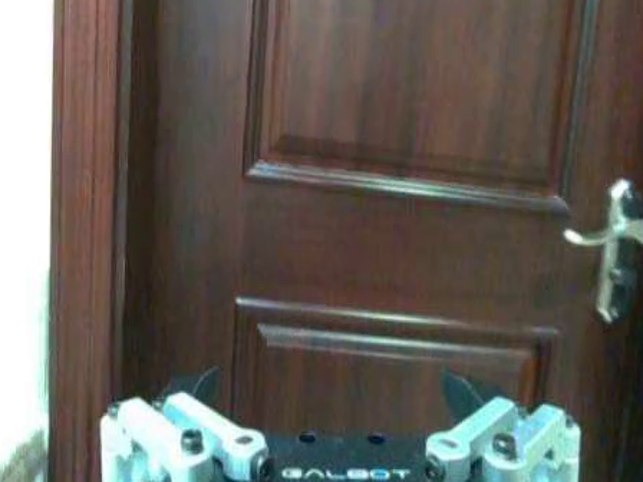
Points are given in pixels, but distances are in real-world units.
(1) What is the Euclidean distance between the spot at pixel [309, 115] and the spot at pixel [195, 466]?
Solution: approx. 0.491 m
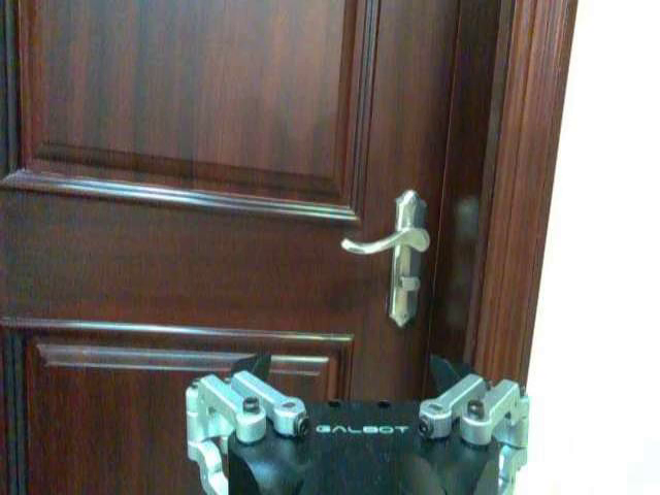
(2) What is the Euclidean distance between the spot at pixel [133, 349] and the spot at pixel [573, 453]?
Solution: approx. 0.582 m
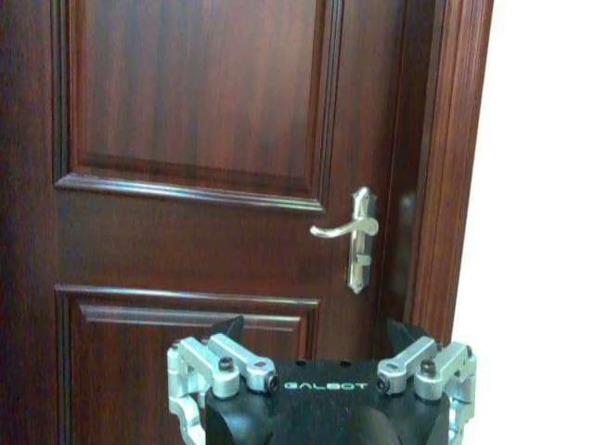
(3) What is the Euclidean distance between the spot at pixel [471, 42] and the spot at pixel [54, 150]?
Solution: approx. 0.631 m
